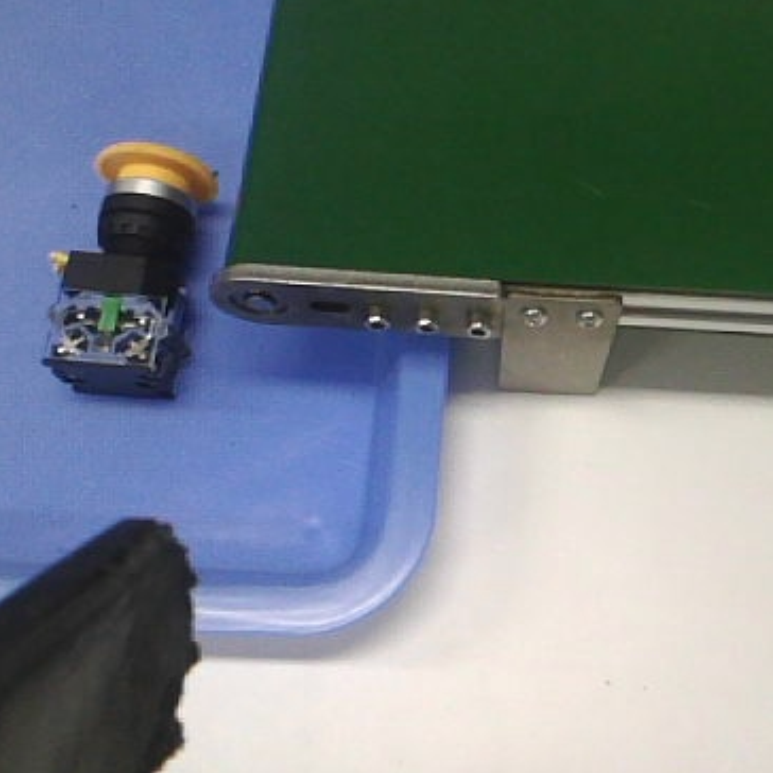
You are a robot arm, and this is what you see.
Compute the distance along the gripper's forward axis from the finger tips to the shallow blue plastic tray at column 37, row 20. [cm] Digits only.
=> 31.8
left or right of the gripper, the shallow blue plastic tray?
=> left
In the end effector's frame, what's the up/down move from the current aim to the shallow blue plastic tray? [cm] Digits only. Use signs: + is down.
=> -4.7
